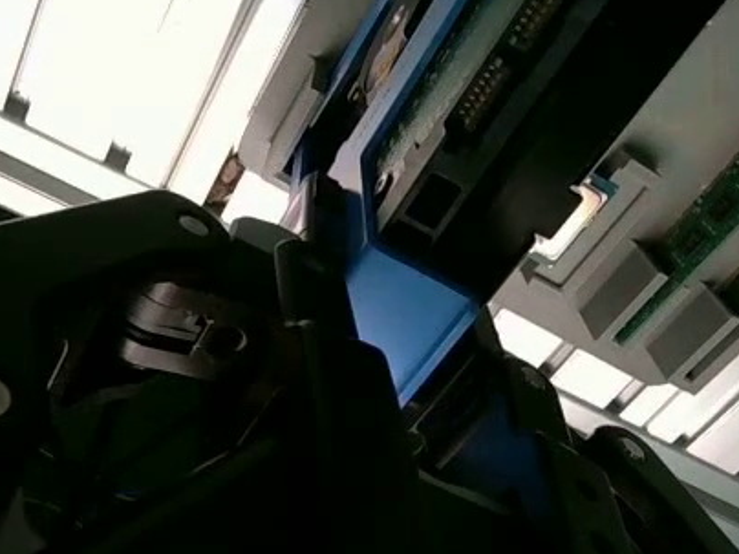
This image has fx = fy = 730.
Is the point at column 734, row 388 less than 500 mm from the camera? Answer in JSON.
Answer: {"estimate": true}
Say the depth of the point at column 666, row 483. (Unit: mm) Answer in JSON.
Answer: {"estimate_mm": 120}
what is distance of the point at column 492, row 251 to the camera
(Unit: mm) Answer in JSON.
Answer: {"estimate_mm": 123}
